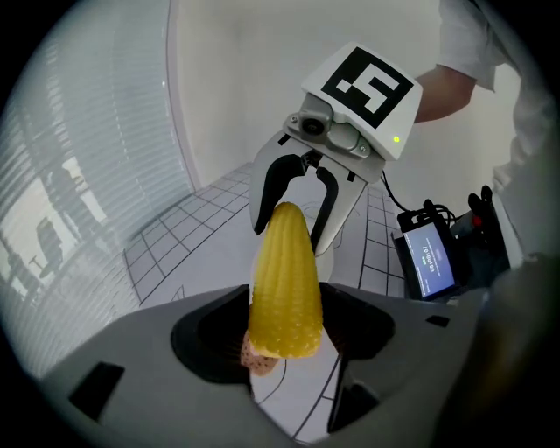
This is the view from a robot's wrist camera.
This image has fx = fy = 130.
The estimated depth of the yellow corn cob located at (285,280) from the camera is 8 centimetres.
The estimated depth of pixel (250,211) from the camera is 14 centimetres.
The estimated depth of pixel (185,154) from the camera is 34 centimetres.
The estimated depth of pixel (363,276) from the camera is 19 centimetres.
The estimated depth of pixel (387,149) from the camera is 8 centimetres.
The estimated depth of pixel (204,261) from the camera is 22 centimetres.
